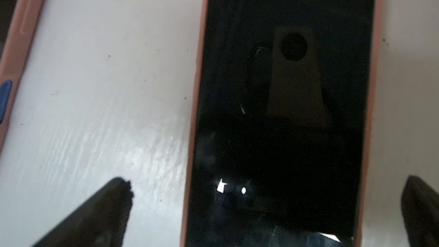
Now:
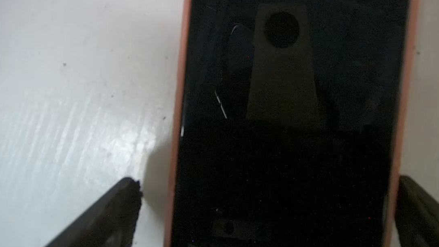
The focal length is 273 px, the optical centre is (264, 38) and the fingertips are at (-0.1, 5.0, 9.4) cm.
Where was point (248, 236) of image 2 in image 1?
[265, 208]
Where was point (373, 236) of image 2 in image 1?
[351, 206]
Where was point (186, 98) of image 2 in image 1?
[203, 88]
